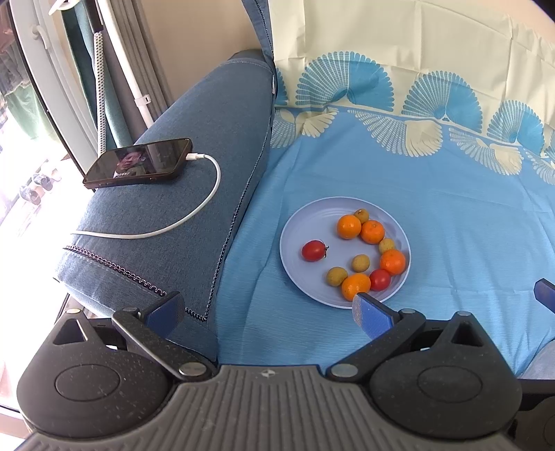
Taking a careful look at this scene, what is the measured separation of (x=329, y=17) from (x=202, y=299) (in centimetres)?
65.3

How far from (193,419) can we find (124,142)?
2.827 feet

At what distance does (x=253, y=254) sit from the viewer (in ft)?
1.24

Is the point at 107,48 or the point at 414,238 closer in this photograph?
the point at 414,238

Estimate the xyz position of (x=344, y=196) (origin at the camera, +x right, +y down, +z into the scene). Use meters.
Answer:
(0.130, -0.064, 0.441)

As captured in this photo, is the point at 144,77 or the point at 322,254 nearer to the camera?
the point at 322,254

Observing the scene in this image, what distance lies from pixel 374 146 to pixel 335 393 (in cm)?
54.5

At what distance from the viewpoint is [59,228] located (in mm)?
917

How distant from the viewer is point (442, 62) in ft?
1.46

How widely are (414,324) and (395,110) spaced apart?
0.64 meters

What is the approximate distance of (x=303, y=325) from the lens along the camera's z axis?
1.004 feet

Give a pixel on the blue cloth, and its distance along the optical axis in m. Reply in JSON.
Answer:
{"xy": [451, 215], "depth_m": 0.390}

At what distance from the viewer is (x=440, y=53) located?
0.43 metres

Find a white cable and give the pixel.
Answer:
(212, 194)

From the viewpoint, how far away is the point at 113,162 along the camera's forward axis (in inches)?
11.60

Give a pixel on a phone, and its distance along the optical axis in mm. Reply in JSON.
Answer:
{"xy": [139, 163], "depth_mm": 284}

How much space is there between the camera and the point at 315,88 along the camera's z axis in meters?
0.55

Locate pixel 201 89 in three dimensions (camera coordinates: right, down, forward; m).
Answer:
(-0.141, -0.291, 0.454)

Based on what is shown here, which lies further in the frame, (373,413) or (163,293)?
(163,293)

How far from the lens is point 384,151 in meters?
0.50
